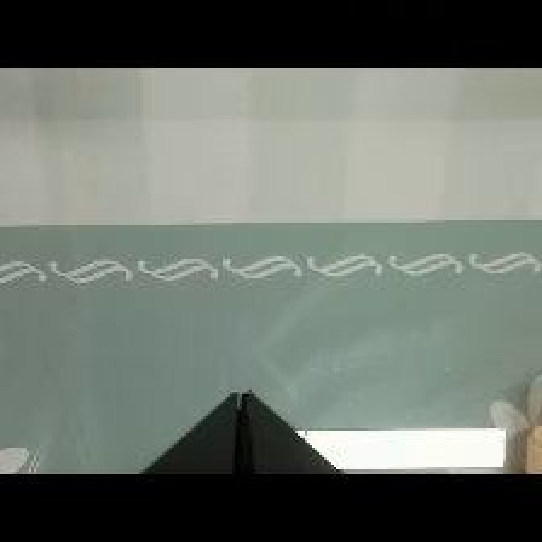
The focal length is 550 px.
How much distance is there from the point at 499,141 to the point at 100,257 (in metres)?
0.188

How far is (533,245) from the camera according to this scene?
0.884ft

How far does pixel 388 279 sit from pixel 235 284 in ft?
0.244

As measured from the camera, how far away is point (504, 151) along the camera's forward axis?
252mm

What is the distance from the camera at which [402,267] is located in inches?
10.56

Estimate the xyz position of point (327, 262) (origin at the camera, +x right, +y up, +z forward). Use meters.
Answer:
(0.044, 0.018, 0.264)

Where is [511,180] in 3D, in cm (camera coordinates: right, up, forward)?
(12.8, 5.6, 25.7)

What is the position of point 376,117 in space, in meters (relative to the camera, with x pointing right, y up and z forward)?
(0.061, 0.080, 0.241)

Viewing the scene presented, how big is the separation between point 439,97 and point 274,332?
12.9 centimetres

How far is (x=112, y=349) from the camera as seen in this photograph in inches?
10.64

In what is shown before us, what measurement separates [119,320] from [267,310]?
7.1cm

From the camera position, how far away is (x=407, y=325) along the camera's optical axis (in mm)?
279

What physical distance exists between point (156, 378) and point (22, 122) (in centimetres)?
13.2

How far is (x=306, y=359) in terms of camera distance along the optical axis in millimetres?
281

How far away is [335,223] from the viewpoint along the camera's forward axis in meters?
0.258

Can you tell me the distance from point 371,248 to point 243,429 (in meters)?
0.126

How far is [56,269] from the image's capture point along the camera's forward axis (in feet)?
0.835

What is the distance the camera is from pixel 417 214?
0.259m
